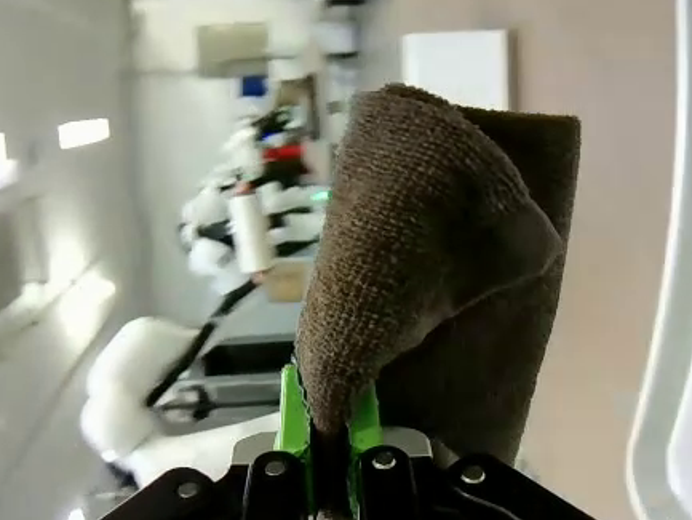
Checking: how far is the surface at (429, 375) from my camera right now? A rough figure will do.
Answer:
In camera coordinates, the surface at (429, 375) has a depth of 15 cm.
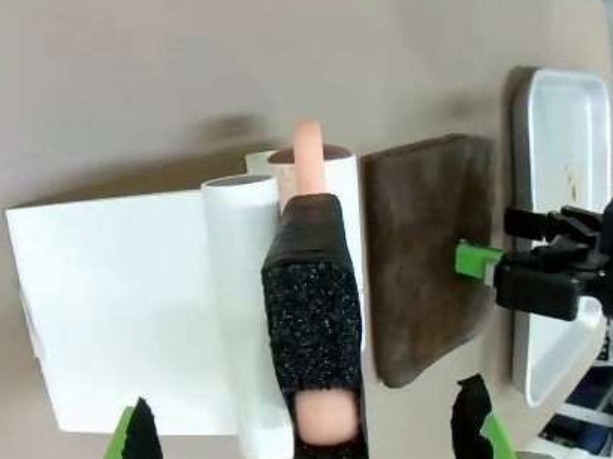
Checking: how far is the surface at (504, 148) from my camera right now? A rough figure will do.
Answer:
In camera coordinates, the surface at (504, 148) has a depth of 48 cm.
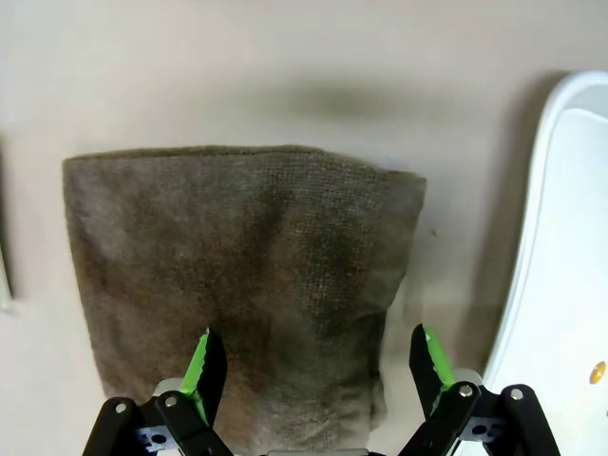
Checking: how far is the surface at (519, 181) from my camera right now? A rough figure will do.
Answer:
In camera coordinates, the surface at (519, 181) has a depth of 14 cm.
